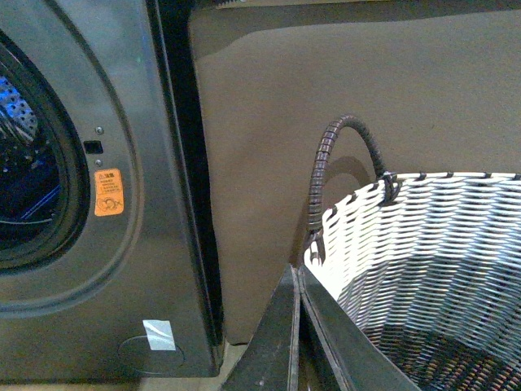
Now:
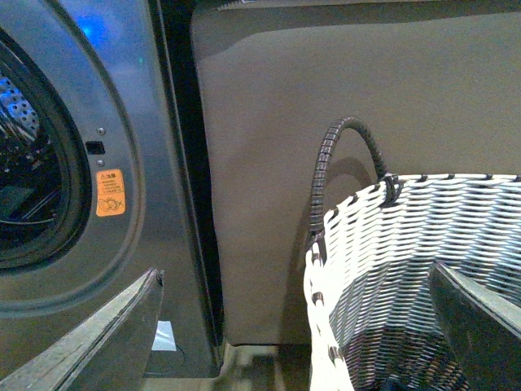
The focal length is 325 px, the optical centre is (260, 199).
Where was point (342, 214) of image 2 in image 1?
[340, 213]
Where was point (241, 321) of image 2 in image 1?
[240, 320]
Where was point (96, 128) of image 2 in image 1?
[94, 127]
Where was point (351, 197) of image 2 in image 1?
[349, 196]
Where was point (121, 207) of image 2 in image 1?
[120, 206]
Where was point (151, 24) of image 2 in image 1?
[149, 23]
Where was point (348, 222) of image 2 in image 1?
[346, 221]
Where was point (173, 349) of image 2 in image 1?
[173, 348]
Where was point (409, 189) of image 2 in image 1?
[407, 188]
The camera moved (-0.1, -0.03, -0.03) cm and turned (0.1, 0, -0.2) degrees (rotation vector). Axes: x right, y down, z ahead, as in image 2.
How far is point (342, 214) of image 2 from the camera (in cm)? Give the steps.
Same point in image 1: (340, 213)
Lens distortion: small
Corrected for the turn = (340, 213) rotated by (-0.1, 0, 0.2) degrees = (340, 214)
Disparity in x = 340 - 342 = -2 px, too small to triangulate
Estimated depth ≈ 25.3 cm
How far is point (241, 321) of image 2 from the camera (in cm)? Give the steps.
Same point in image 1: (240, 320)
Lens distortion: small
Corrected for the turn = (240, 320) rotated by (-0.1, 0, 0.2) degrees = (240, 321)
Disparity in x = 240 - 241 = -1 px, too small to triangulate
Estimated depth ≈ 47.5 cm
